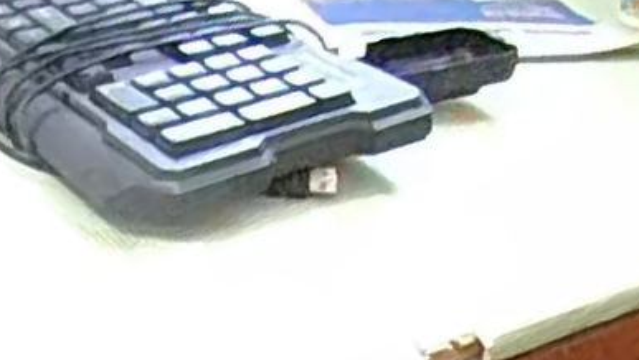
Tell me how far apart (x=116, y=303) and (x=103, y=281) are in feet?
0.05

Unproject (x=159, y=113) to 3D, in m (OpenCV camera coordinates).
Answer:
(-0.068, -0.028, 0.461)

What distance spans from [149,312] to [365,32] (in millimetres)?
227

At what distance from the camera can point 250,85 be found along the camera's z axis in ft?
1.60

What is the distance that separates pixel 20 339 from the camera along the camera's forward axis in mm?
692

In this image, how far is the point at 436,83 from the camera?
61.5 cm

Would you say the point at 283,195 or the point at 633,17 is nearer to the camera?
the point at 283,195

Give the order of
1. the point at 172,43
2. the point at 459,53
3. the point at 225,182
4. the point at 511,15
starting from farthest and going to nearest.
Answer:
1. the point at 511,15
2. the point at 459,53
3. the point at 172,43
4. the point at 225,182

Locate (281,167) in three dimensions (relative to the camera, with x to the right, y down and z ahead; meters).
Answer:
(-0.016, -0.005, 0.461)

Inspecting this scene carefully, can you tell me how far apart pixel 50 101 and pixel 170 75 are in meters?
0.06

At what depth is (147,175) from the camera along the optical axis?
42.5 cm

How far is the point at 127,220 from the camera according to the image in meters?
0.43

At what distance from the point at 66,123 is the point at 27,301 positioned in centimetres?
26.1

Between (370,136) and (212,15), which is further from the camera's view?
(212,15)

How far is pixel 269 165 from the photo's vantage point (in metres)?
0.46

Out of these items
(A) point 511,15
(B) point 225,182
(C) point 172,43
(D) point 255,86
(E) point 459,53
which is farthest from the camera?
(A) point 511,15

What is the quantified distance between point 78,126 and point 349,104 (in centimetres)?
11.8

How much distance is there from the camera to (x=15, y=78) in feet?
1.67

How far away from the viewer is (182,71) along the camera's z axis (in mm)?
505

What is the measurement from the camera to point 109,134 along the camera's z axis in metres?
0.45

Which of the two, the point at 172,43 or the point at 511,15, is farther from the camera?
the point at 511,15

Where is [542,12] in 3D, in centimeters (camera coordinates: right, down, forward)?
(16.4, -12.3, 81.0)

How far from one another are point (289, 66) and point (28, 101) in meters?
0.12
